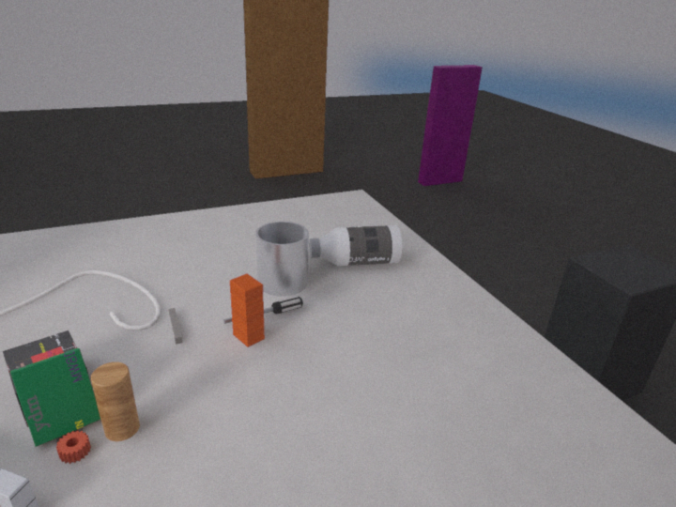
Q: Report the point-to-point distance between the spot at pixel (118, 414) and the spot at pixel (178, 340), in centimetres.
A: 14.7
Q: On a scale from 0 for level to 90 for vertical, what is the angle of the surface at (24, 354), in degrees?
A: 0
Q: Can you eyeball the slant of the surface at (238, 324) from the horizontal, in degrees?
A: 90
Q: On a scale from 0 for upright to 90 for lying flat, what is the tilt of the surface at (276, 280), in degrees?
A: 0
